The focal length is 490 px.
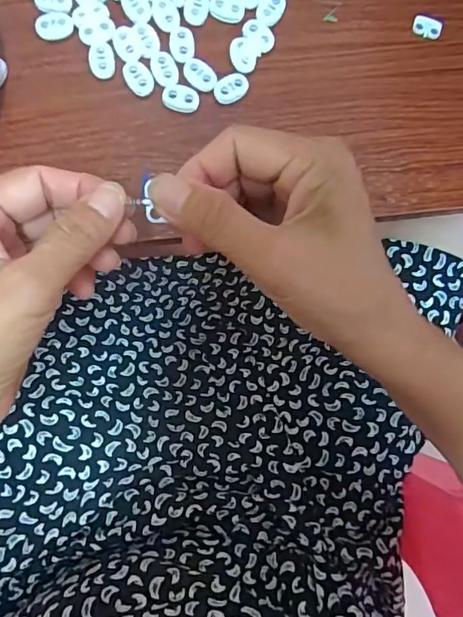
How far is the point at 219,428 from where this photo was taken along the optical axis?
400 mm

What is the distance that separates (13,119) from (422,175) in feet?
0.85

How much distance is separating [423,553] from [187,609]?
20.1 cm

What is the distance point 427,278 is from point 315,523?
0.21 metres

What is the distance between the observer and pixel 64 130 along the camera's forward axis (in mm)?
306

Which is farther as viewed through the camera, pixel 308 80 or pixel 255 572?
pixel 255 572

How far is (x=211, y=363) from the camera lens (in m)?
0.43

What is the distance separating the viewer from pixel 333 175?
20.0cm

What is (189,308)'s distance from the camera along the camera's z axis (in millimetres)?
464

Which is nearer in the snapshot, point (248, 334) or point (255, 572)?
point (255, 572)

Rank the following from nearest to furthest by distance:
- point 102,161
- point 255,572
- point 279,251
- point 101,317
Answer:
point 279,251 → point 102,161 → point 255,572 → point 101,317

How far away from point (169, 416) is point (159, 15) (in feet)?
0.94

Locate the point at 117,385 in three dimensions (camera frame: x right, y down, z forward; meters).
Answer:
(-0.095, 0.064, 0.409)

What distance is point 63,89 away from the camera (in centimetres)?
30.7

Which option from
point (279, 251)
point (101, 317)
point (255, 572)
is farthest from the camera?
point (101, 317)

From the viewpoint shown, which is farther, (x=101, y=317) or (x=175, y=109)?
(x=101, y=317)

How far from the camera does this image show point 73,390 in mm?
395

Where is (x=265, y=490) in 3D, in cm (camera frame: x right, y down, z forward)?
(2.6, 14.1, 38.0)

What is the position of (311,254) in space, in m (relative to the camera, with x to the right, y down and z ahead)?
(0.032, -0.021, 0.196)

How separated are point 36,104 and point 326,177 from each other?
0.674ft

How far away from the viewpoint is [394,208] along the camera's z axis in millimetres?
310

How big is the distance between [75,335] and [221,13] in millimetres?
268

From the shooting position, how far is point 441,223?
42.6cm
